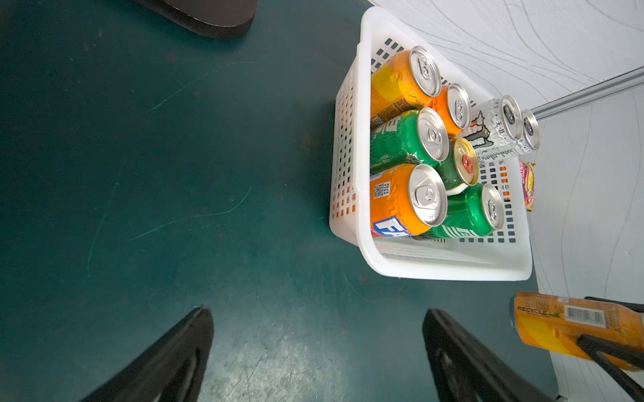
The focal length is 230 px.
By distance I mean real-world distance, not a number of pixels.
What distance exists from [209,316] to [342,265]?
0.207 m

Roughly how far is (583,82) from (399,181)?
758mm

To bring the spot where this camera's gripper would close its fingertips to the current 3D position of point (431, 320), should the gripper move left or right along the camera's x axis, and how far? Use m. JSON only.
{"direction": "right", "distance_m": 0.048}

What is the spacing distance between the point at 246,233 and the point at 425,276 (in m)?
0.178

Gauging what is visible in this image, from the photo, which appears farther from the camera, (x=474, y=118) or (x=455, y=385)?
(x=474, y=118)

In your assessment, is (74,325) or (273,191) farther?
(273,191)

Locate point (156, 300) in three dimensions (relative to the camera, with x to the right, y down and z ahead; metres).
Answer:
(-0.133, 0.081, 0.184)

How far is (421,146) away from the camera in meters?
0.217

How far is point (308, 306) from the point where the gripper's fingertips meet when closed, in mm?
171

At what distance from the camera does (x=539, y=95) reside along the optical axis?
2.047 ft

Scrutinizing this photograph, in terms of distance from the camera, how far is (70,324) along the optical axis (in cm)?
15.7

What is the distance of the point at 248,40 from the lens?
10.56 inches

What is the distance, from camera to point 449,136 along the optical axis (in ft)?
0.891

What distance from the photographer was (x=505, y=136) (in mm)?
267

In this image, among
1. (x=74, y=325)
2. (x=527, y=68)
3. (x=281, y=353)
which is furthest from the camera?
(x=527, y=68)

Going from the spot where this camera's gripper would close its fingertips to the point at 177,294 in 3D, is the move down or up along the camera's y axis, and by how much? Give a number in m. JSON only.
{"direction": "down", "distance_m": 0.029}

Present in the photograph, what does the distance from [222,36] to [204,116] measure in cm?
9.2

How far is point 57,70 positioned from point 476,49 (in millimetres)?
693

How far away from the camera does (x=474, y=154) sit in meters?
0.269

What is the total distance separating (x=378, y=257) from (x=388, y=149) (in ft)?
0.357

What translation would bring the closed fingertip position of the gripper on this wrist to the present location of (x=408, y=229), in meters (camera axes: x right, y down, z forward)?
(0.080, -0.021, 0.106)

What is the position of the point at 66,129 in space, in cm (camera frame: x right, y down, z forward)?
(-19.4, -4.7, 17.2)

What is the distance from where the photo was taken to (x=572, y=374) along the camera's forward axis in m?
0.563

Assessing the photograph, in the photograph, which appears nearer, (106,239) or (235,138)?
(106,239)

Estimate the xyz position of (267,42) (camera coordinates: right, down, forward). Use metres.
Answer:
(-0.064, -0.179, 0.283)

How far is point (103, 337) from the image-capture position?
0.540ft

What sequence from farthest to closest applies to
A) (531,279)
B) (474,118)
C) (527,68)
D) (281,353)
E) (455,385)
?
(531,279) → (527,68) → (474,118) → (281,353) → (455,385)
